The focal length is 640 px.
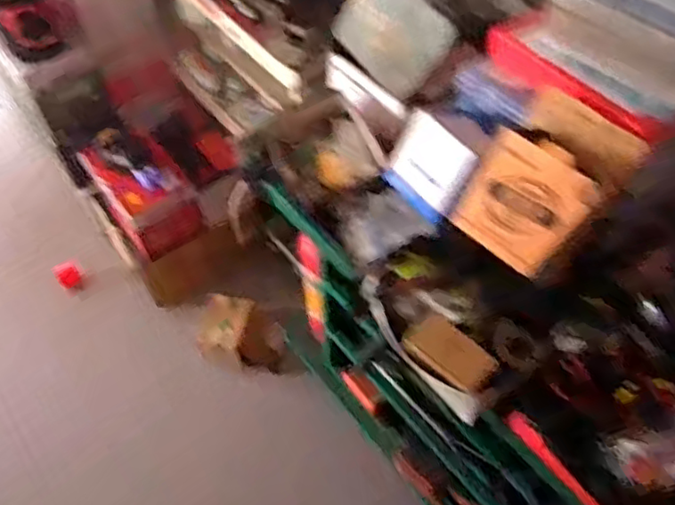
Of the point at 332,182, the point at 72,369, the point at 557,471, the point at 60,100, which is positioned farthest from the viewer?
the point at 72,369

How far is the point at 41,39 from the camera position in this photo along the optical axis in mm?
1390

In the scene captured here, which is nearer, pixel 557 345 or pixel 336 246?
pixel 557 345

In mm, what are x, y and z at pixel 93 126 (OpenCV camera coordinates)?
(-600, -310, 1547)

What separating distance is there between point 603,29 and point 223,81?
39.15 inches

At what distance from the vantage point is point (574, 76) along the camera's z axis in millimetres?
812

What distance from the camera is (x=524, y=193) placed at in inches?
30.18

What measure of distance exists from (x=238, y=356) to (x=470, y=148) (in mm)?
1009

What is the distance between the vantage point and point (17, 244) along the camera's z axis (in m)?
2.180

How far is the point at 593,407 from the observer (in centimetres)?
75.3

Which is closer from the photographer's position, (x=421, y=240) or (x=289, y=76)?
(x=421, y=240)

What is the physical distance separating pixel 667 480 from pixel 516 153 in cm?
39.3

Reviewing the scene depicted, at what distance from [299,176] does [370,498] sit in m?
1.123

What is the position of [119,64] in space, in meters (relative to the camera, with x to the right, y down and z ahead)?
(-0.521, -0.451, 1.504)

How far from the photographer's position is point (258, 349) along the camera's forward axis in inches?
64.92

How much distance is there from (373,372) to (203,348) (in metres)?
0.549

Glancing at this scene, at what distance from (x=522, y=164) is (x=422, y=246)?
0.161m

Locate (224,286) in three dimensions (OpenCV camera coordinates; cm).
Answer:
(-29.0, 8.8, 163.7)

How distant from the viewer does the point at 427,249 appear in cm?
82.3

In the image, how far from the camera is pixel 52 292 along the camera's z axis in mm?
2255

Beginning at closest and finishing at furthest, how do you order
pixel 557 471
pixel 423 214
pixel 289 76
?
pixel 557 471, pixel 423 214, pixel 289 76

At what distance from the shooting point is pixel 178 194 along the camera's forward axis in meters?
1.563

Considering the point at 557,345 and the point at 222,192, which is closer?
the point at 557,345
